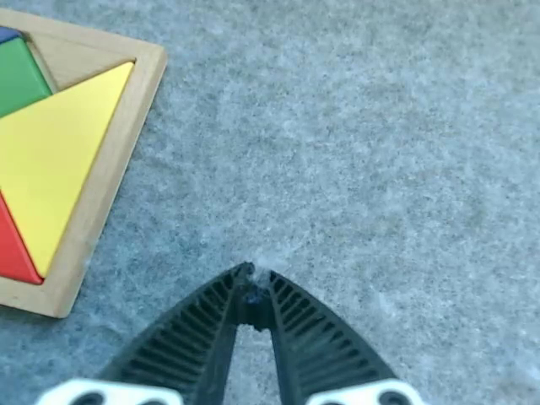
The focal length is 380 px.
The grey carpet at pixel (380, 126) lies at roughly 7.0 in from the camera.
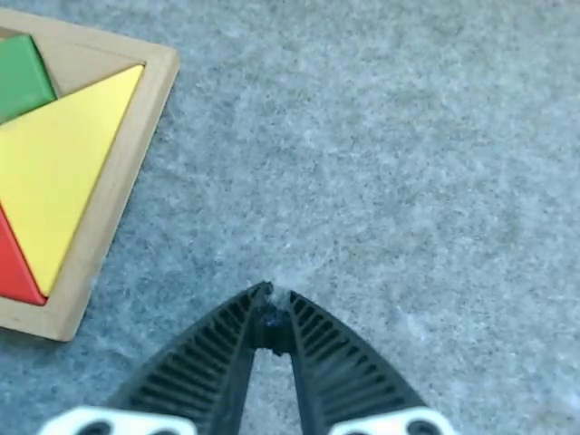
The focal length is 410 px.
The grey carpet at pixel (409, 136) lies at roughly 7.0 in from the camera.
